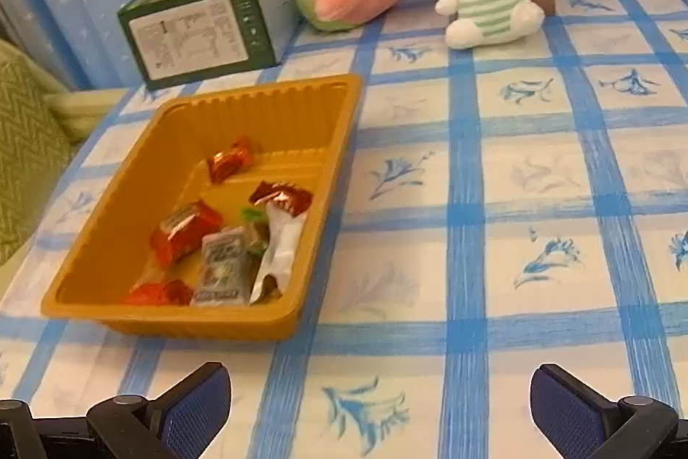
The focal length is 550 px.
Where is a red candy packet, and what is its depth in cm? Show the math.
Position in the image: (226, 162)
Edge pixels: (209, 174), (251, 148)
Size in the image = sqrt((251 - 209)^2 + (174 - 148)^2) = 49 px
Actual size: about 4.7 cm
Depth = focal length * actual size / size in the image = 550 * 4.7 / 49 = 52.8 cm
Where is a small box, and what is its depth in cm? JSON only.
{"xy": [222, 14], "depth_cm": 61.4}
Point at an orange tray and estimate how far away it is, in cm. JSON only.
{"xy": [299, 125], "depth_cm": 50.7}
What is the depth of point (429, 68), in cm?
58.6
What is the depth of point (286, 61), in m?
0.67
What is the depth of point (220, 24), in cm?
62.5
